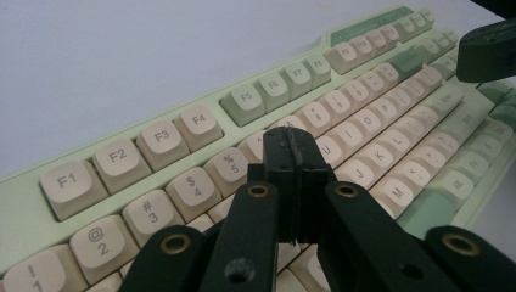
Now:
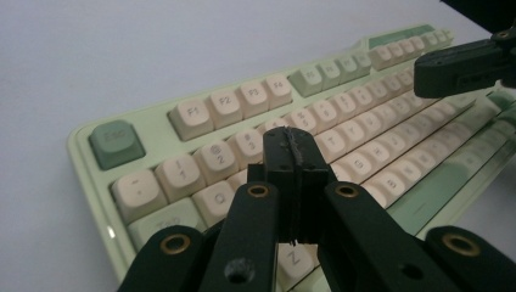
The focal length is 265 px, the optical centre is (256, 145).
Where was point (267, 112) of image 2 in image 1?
[186, 157]
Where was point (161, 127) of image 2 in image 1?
[27, 204]
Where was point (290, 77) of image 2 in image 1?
[222, 101]
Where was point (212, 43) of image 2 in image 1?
[142, 58]
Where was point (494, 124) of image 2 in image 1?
[487, 127]
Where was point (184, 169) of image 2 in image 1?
[40, 278]
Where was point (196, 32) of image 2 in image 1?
[123, 46]
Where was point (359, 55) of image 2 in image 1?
[314, 59]
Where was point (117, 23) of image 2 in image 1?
[18, 47]
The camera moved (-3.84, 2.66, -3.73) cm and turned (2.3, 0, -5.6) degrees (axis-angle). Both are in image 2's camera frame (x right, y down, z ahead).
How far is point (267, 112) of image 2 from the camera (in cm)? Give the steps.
Match in image 1: (186, 157)
Lens distortion: small
Without the rotation = (186, 157) rotated by (-2.3, 0, 5.6) degrees = (184, 161)
Disparity in x = 184 - 267 = -83 px
Pixels from centre = 184 - 256 = -72 px
Depth = (focal length · move right - pixels from centre · move ahead) / disparity = (265 · (-3.84) - (-72) · (-3.73)) / (-83) = (-1017.6 - 268.56) / (-83) = -1286.16 / (-83) = 15.5 cm
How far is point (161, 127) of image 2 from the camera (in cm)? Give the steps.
Match in image 1: (27, 204)
Lens distortion: small
Without the rotation = (27, 204) rotated by (-2.3, 0, 5.6) degrees = (20, 192)
Disparity in x = 20 - 161 = -141 px
Pixels from centre = 20 - 256 = -236 px
Depth = (focal length · move right - pixels from centre · move ahead) / disparity = (265 · (-3.84) - (-236) · (-3.73)) / (-141) = (-1017.6 - 880.28) / (-141) = -1897.88 / (-141) = 13.5 cm
